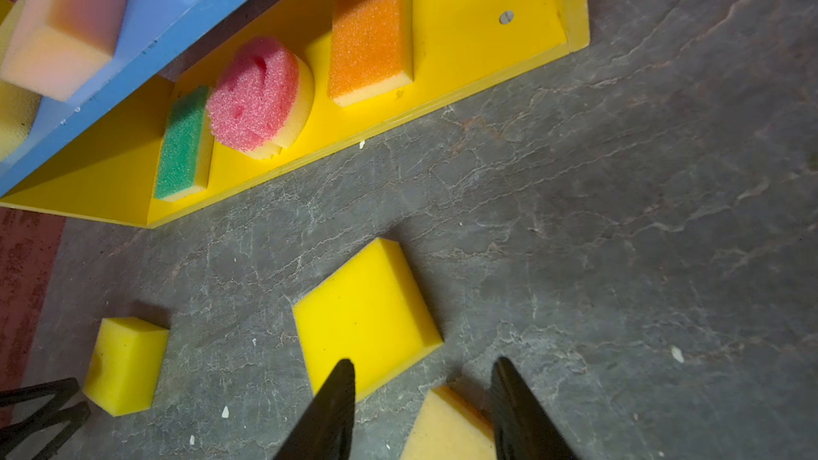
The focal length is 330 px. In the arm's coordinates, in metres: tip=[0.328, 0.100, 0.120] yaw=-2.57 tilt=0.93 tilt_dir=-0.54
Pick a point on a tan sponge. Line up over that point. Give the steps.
Tan sponge: pixel (446, 444)
Spot straight below the gripper: (515, 345)
Error right in the image ≈ -0.034 m
Error up in the image ≈ -0.042 m
Image right, in the arm's axes = (cos(yaw), sin(yaw)) = (cos(-2.57), sin(-2.57)) = (-0.841, -0.541)
Image up, in the arm's axes = (-sin(yaw), cos(yaw)) = (0.541, -0.841)
Move = error right × image right + error up × image up = -0.034 × (-0.841, -0.541) + (-0.042) × (0.541, -0.841) = (0.006, 0.054) m
Goal = tip + move = (0.328, 0.100) + (0.006, 0.054) = (0.334, 0.154) m
Distance to move = √(0.006² + 0.054²) = 0.054 m
Lined up already (within 0.02 m)? 0.054 ≥ 0.02, so no
